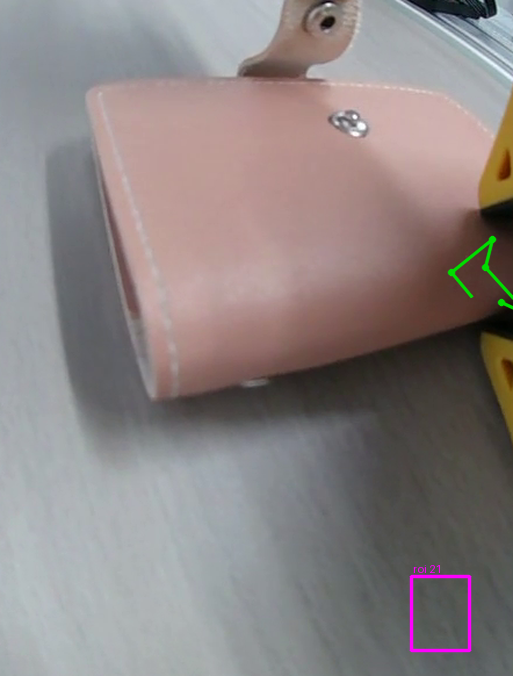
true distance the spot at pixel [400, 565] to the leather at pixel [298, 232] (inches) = 2
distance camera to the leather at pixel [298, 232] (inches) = 3
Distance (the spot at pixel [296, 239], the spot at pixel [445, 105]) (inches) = 3
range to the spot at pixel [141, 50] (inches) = 6
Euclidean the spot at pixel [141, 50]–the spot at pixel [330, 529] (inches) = 6
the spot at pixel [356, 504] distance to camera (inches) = 3
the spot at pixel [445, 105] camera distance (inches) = 5
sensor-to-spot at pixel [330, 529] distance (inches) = 3
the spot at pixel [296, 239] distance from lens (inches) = 3
